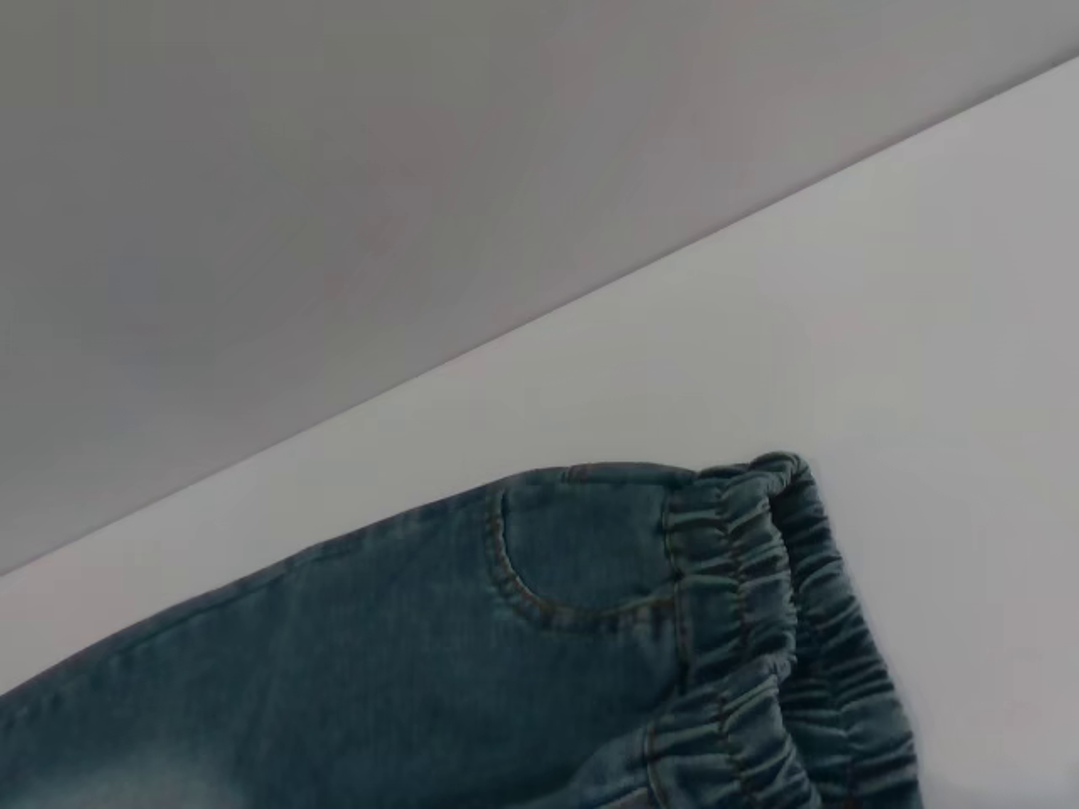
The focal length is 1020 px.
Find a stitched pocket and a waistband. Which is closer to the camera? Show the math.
Stitched pocket: pixel (582, 565), depth ≈ 38.6 cm
Waistband: pixel (759, 641), depth ≈ 32.9 cm
Comparison: 32.9 < 38.6
Closer to the camera: waistband
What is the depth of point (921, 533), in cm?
34.0
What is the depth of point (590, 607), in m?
0.38
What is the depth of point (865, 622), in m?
0.33
